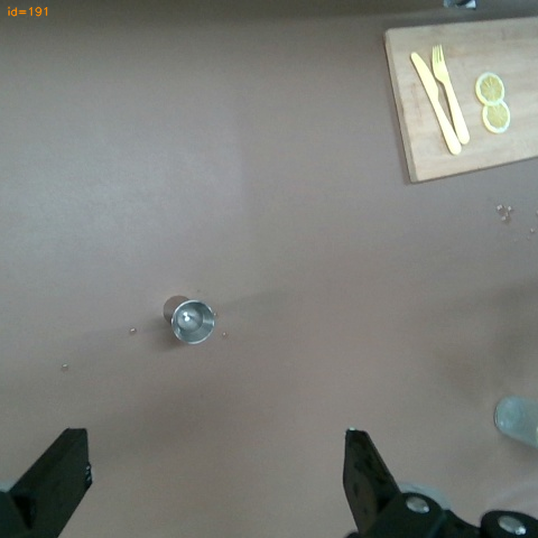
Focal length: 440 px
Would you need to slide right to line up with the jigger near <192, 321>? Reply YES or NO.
NO
